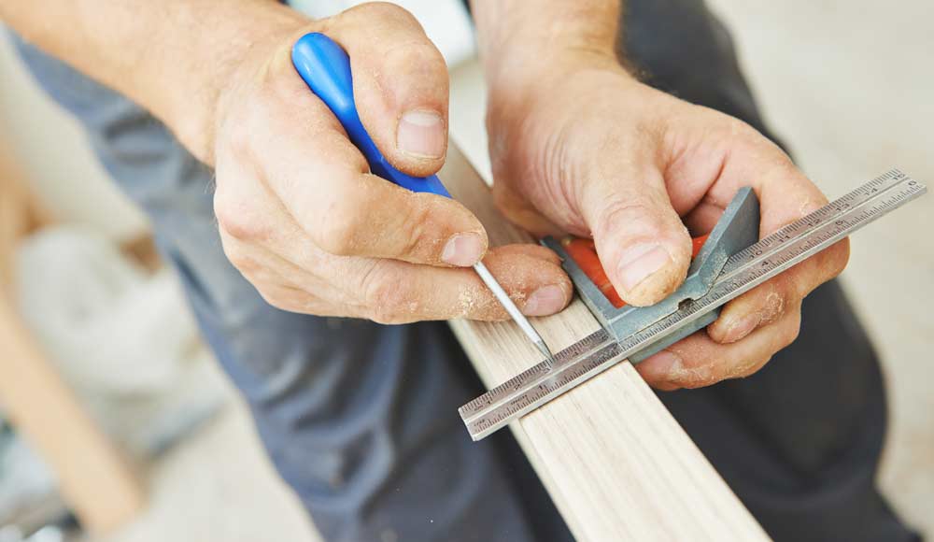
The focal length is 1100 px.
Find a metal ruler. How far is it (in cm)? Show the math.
Position in the image: (690, 311)
Opposite edges: (466, 423), (914, 180)
Apparent size = √((914 − 466)² + (423 − 180)²) = 510 px
Actual size ≈ 14.8 cm
Depth = focal length × actual size ÷ apparent size = 1100 × 14.8 ÷ 510 = 31.9 cm
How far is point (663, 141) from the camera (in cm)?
35.4
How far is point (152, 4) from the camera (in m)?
0.380
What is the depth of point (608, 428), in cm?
30.1
